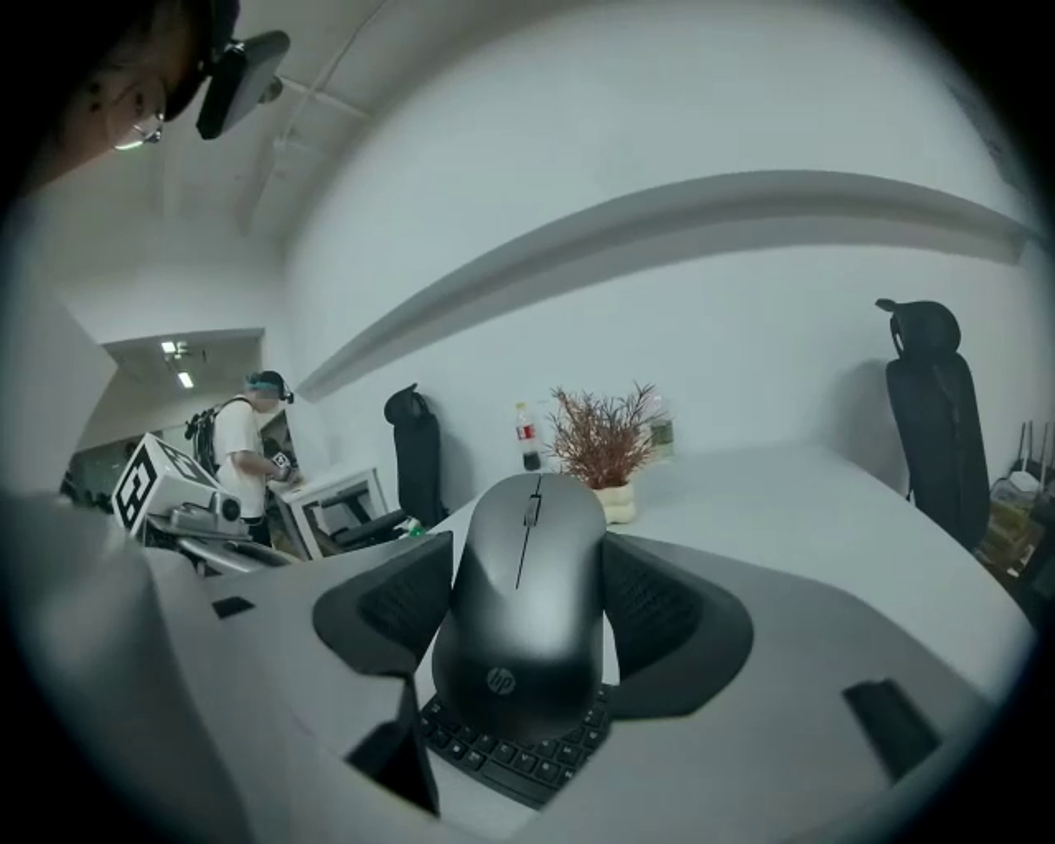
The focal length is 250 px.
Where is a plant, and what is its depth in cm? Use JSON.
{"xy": [599, 437], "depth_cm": 41.8}
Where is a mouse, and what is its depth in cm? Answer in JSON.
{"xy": [529, 543], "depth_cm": 9.0}
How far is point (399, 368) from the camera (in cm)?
118.9
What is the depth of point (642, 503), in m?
0.501
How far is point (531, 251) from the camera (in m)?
0.720
